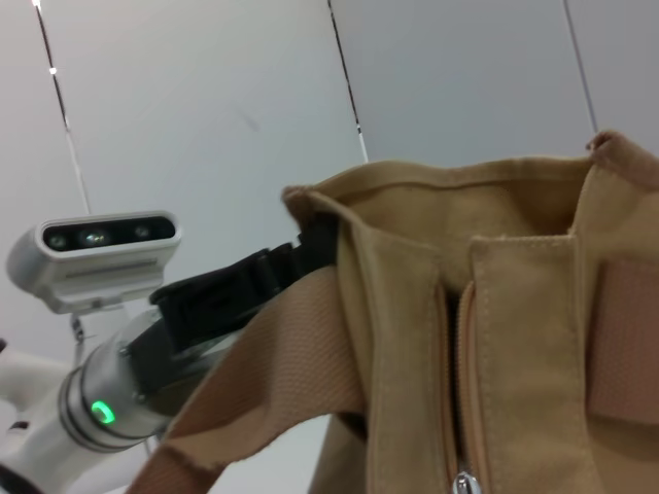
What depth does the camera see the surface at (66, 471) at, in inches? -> 14.7
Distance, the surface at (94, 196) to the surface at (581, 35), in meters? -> 0.625
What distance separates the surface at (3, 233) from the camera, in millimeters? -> 791
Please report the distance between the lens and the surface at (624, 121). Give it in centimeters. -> 60.4
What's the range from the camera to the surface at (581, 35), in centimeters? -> 62.7
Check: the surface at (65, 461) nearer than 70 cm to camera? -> Yes.
